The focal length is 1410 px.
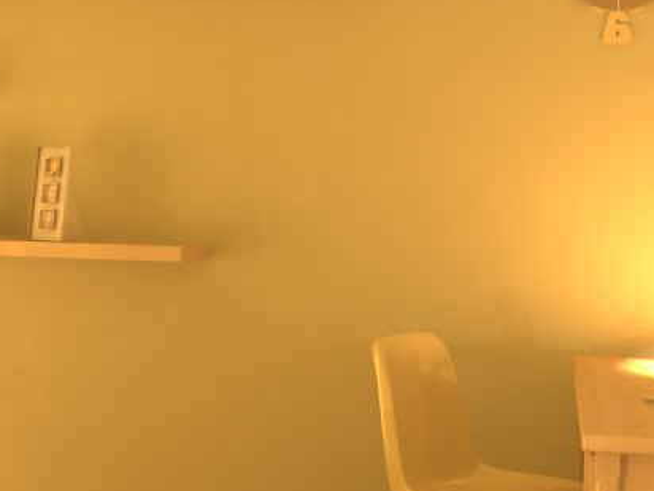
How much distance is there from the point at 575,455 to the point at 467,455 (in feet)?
1.46

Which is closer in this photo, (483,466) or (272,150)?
(483,466)

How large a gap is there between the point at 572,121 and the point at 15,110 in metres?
1.59

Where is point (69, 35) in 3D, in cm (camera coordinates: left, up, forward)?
(75, 61, 404)

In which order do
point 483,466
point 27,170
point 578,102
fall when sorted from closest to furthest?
point 483,466 < point 578,102 < point 27,170

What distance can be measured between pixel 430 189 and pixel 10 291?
1.26 metres

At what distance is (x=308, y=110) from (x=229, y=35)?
313mm

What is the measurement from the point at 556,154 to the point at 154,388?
4.27ft

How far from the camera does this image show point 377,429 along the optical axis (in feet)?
12.8

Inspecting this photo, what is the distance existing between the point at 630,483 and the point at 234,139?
74.6 inches

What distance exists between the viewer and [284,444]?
13.0 ft

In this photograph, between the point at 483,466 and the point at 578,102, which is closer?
the point at 483,466

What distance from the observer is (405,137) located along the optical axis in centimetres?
389

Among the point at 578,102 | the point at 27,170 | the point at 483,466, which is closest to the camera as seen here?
the point at 483,466

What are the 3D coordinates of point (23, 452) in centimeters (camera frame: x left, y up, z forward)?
(89, -60, 408)

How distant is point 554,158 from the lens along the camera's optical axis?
3827 millimetres

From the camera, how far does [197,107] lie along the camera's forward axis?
3980 millimetres

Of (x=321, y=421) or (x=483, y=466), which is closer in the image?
(x=483, y=466)

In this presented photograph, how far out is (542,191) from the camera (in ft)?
12.6

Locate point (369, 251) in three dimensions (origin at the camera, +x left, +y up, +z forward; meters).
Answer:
(-0.12, -0.02, 3.91)

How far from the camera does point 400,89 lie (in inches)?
153

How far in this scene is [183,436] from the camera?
13.1ft

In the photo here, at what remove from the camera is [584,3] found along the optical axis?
3.81 m
